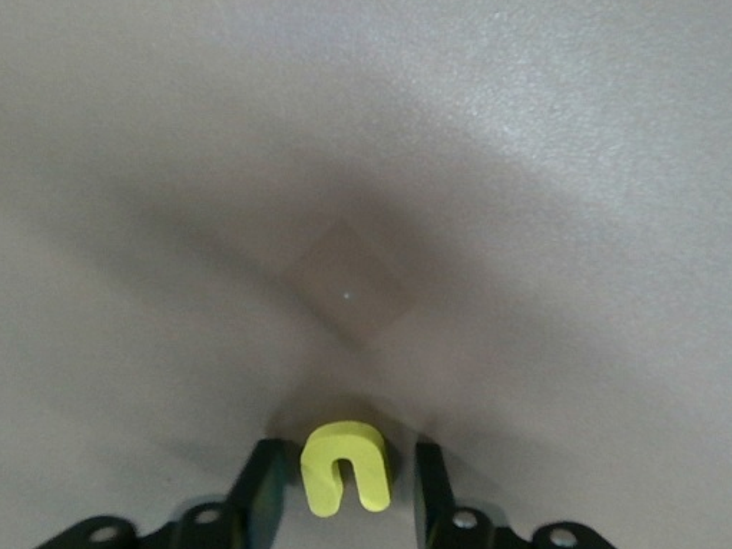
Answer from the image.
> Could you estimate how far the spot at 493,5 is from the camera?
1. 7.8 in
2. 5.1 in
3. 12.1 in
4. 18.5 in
2. 5.1 in
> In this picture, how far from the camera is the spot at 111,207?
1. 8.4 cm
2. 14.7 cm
2. 14.7 cm
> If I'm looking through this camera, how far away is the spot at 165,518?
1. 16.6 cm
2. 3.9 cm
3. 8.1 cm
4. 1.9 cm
1. 16.6 cm
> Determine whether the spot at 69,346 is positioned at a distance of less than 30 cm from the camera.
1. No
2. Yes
2. Yes
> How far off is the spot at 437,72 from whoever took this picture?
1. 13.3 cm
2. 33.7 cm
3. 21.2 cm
1. 13.3 cm
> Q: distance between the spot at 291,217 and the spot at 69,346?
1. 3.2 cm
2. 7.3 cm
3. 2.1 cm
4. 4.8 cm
2. 7.3 cm
